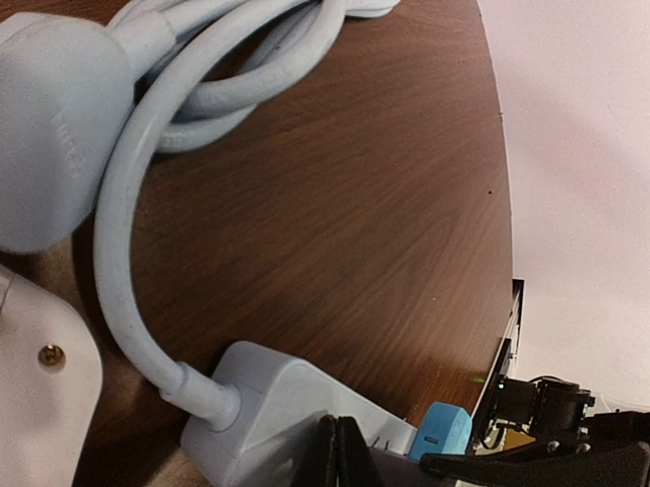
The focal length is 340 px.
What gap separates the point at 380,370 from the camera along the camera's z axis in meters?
0.172

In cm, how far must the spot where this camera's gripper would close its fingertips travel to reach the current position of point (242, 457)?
3.2

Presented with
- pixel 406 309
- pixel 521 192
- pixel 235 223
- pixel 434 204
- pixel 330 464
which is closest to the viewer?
pixel 330 464

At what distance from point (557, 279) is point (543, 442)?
0.500 meters

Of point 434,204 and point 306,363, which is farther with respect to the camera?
point 434,204

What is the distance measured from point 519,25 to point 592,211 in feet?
0.976

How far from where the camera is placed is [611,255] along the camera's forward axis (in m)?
0.431

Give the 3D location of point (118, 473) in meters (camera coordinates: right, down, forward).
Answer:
(-0.059, 0.060, 0.068)

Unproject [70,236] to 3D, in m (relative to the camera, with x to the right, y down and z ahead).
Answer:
(-0.059, -0.004, 0.061)

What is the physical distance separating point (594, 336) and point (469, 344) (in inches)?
16.55

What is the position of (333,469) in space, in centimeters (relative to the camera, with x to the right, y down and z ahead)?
(0.0, 5.1, 7.0)

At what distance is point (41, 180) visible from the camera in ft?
0.115

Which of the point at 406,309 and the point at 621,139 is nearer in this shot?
the point at 406,309

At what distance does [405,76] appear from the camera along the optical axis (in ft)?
0.574

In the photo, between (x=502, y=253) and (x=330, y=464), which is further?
(x=502, y=253)

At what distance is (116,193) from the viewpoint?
1.97 inches

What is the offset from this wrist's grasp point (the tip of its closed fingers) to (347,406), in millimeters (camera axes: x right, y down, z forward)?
(3, -4, 8)

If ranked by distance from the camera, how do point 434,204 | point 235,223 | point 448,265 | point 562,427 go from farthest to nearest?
point 562,427 → point 448,265 → point 434,204 → point 235,223

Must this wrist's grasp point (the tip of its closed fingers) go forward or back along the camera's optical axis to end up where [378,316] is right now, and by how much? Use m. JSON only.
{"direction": "forward", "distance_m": 0.073}

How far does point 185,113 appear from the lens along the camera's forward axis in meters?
0.062

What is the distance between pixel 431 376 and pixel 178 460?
0.196 metres

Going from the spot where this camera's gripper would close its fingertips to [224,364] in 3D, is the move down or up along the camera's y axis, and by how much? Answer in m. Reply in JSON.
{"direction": "up", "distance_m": 0.021}

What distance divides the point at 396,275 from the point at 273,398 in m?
0.112

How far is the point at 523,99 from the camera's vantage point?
0.412 metres

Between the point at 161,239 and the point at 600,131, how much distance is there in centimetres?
53.5

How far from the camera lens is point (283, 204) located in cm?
11.2

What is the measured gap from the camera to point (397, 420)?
13.3 cm
